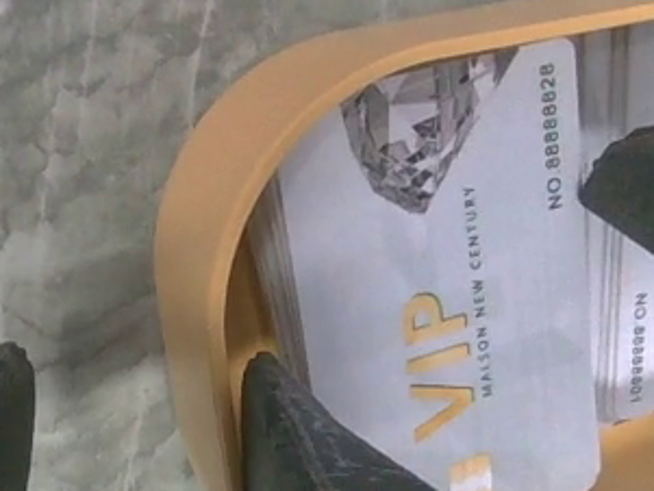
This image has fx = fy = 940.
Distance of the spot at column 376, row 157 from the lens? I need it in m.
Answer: 0.150 meters
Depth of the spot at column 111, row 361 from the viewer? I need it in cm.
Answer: 16.9 centimeters
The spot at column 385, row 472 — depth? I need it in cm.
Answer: 9.6 centimeters
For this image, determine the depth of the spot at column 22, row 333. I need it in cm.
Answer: 16.1 centimeters
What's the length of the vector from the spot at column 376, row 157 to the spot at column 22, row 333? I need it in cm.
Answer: 6.9 centimeters
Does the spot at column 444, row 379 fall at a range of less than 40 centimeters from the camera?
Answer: yep
